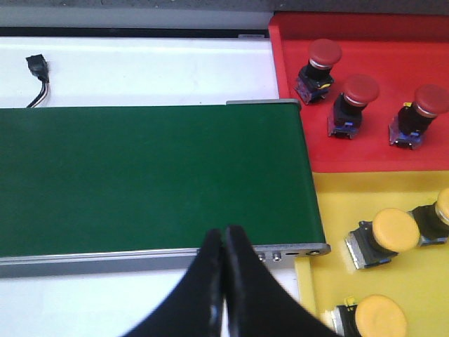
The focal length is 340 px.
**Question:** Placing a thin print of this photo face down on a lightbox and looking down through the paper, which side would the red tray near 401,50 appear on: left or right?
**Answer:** Left.

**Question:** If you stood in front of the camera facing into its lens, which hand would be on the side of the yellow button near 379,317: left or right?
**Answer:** Left.

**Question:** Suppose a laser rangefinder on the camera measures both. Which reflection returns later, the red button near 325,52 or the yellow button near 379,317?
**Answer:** The red button.

